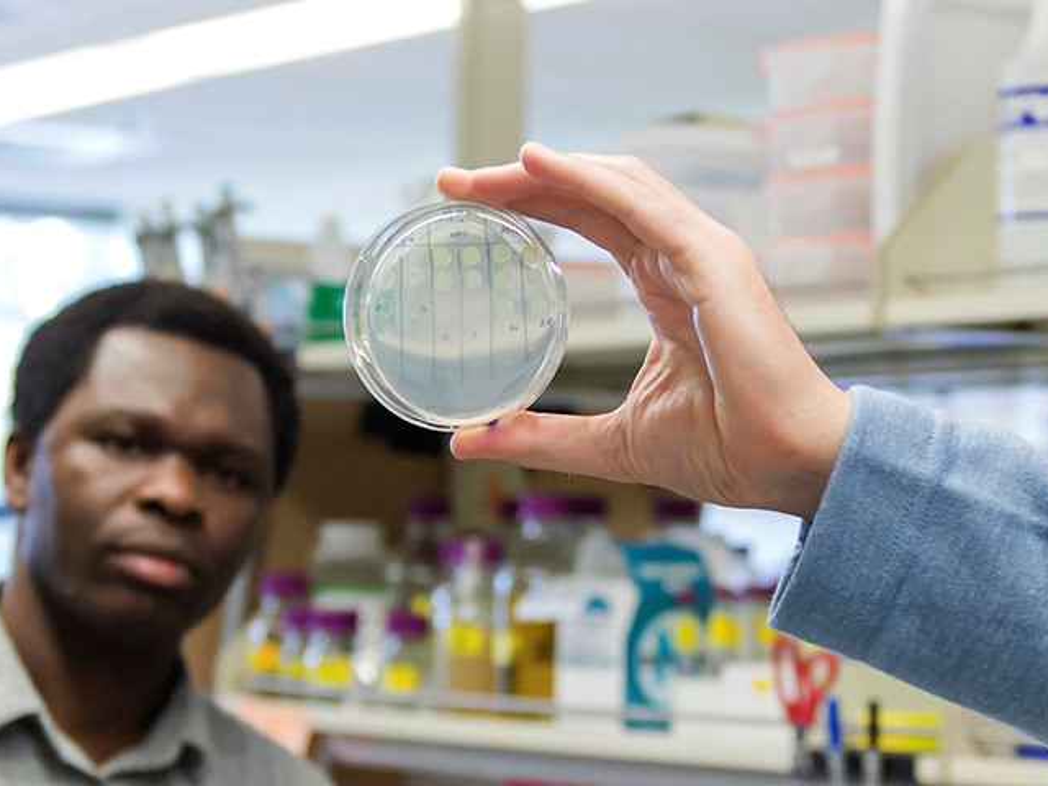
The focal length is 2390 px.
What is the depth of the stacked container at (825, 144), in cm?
226.8
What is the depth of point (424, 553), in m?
2.869
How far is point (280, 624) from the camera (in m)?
2.906
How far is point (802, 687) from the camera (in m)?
2.203
